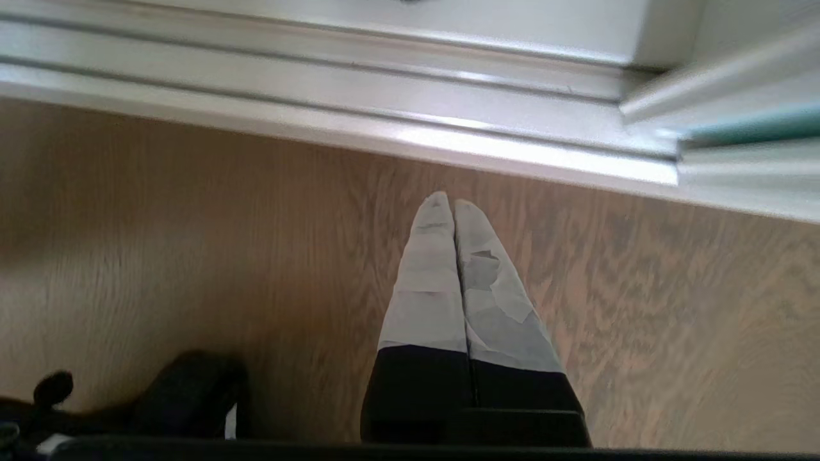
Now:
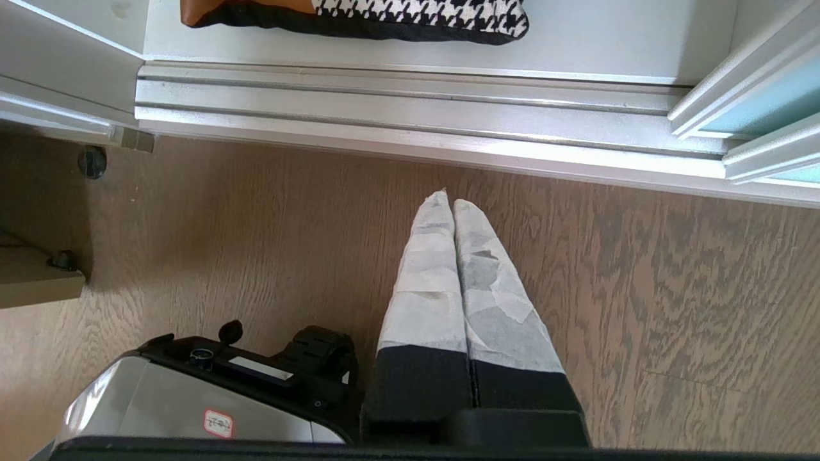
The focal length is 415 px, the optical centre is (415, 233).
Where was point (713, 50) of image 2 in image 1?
[678, 25]
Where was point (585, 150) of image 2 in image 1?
[519, 143]
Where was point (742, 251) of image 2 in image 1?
[679, 257]
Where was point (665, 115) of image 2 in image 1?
[615, 105]
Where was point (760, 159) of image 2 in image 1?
[728, 178]
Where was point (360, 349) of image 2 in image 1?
[254, 369]
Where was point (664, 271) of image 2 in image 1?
[598, 279]
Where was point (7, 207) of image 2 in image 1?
out of view
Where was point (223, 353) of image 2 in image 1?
[34, 429]
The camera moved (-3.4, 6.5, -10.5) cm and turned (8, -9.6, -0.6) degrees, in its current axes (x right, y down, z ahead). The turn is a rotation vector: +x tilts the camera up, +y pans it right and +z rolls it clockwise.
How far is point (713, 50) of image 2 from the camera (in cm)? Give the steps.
Match in image 1: (678, 25)
Lens distortion: small
Corrected for the turn = (678, 25) rotated by (-8, 9.6, 0.6) degrees = (769, 75)
Shift in x = 769 − 713 = 56 px
Pixels from centre = 769 − 415 = 354 px
Depth = (focal length × move right − pixels from centre × move ahead) / shift = (415 × (-3.4) − 354 × (-10.5)) / 56 = (-1411 − (-3717)) / 56 = 2306 / 56 = 41.2 cm
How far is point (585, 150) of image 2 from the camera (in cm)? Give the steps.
Match in image 1: (519, 143)
Lens distortion: small
Corrected for the turn = (519, 143) rotated by (-8, 9.6, 0.6) degrees = (595, 200)
Shift in y = 200 − 150 = 50 px
Pixels from centre = 200 − 233 = -33 px
Depth = (focal length × move down − pixels from centre × move ahead) / shift = (415 × 6.5 − (-33) × (-10.5)) / 50 = (2697.5 − 346.5) / 50 = 2351 / 50 = 47.0 cm
